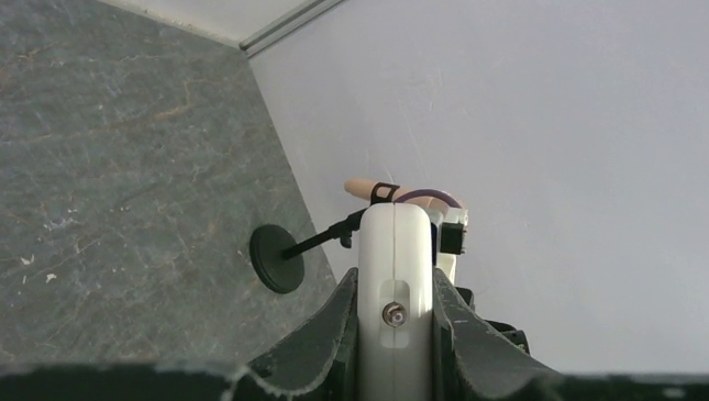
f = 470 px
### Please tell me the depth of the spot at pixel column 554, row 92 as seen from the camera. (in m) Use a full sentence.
Seen from the camera, the spot at pixel column 554, row 92 lies at a depth of 0.78 metres.

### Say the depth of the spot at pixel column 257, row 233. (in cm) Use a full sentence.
The z-distance from the camera to the spot at pixel column 257, row 233 is 76 centimetres.

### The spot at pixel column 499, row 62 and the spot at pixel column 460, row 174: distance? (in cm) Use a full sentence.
The actual distance between the spot at pixel column 499, row 62 and the spot at pixel column 460, row 174 is close to 21 centimetres.

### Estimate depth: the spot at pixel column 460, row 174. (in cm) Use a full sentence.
The spot at pixel column 460, row 174 is at a depth of 85 centimetres.

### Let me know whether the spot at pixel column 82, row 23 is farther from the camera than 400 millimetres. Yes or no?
yes

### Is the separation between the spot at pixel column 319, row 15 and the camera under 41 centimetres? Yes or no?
no

